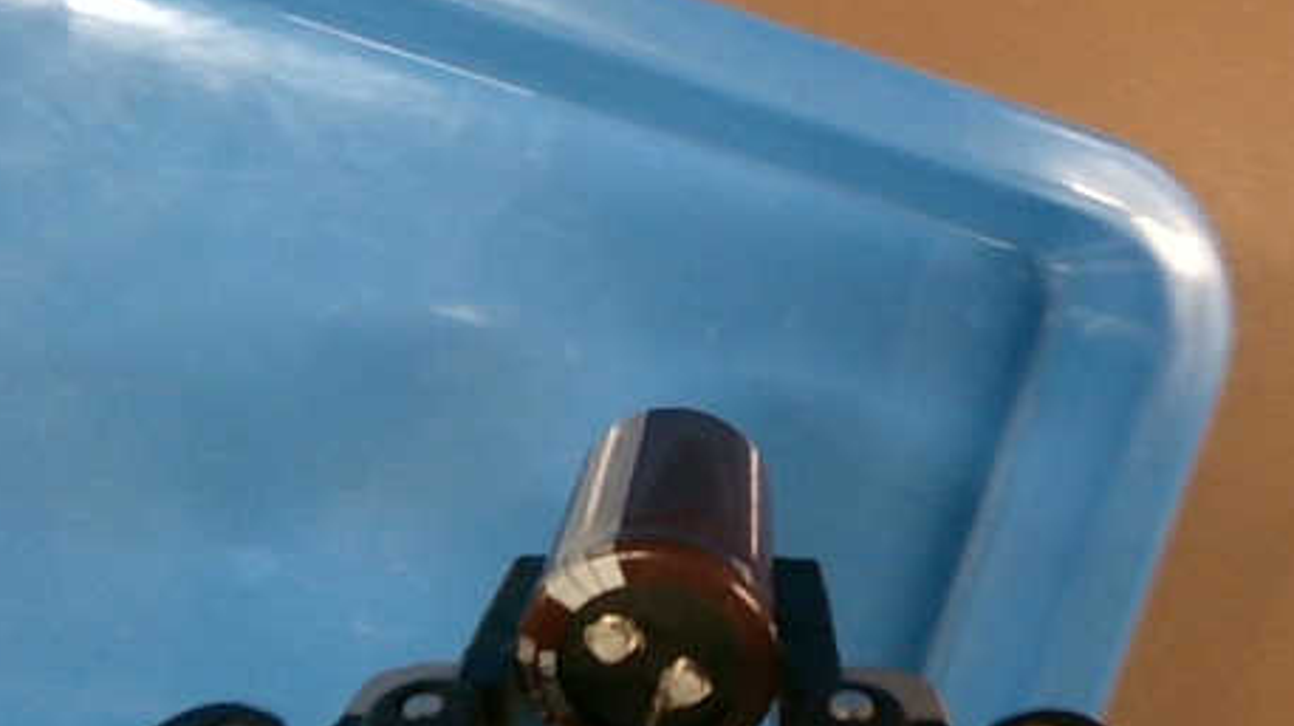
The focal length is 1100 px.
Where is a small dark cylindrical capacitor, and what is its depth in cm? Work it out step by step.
Position in the image: (651, 639)
Opposite edges: (538, 591), (772, 591)
Apparent span = 772 - 538 = 234 px
Physical span ≈ 2.7 cm
Depth = focal length × physical span / apparent span = 1100 × 2.7 / 234 = 12.7 cm
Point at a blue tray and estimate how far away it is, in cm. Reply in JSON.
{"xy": [275, 207], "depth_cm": 21.4}
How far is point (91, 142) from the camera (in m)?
0.210
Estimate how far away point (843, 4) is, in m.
0.221
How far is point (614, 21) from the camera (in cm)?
18.4
